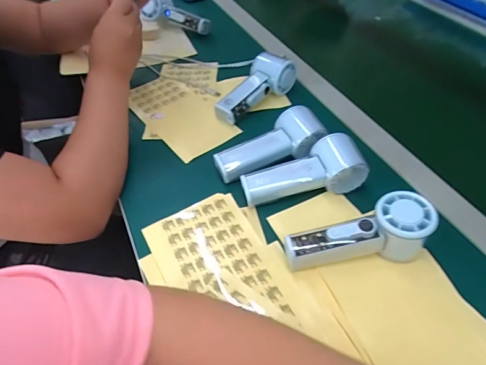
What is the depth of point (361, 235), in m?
0.340
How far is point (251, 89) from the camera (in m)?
0.536
